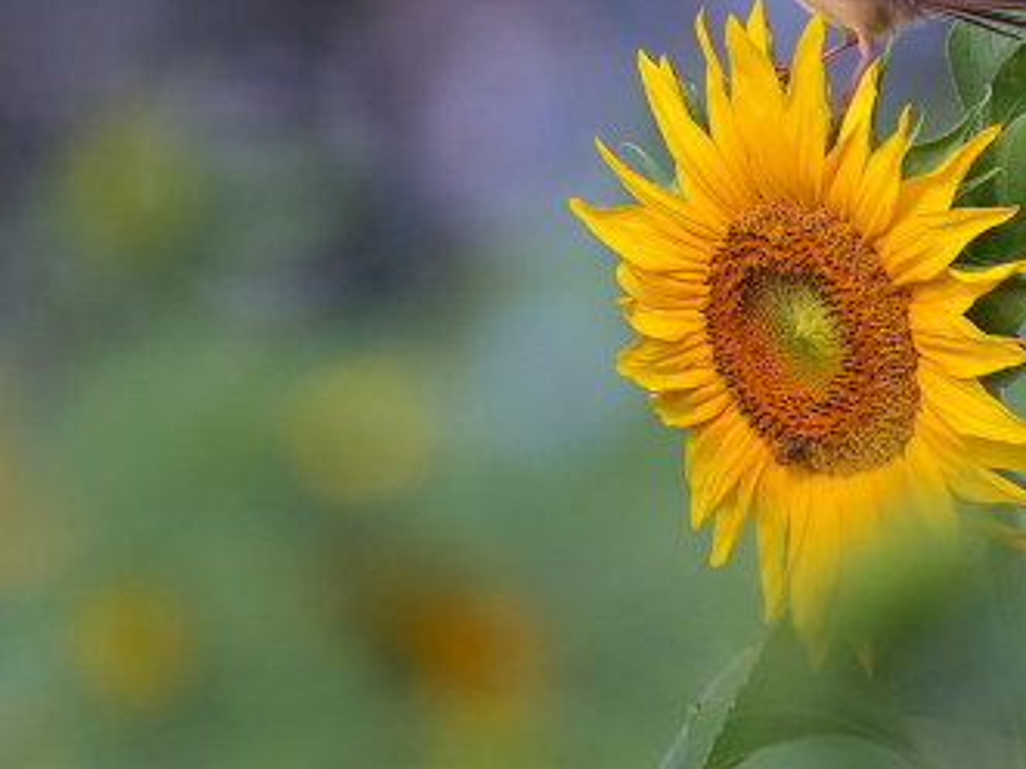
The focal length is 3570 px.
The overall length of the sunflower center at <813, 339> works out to 86mm.
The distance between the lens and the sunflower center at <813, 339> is 1070mm.
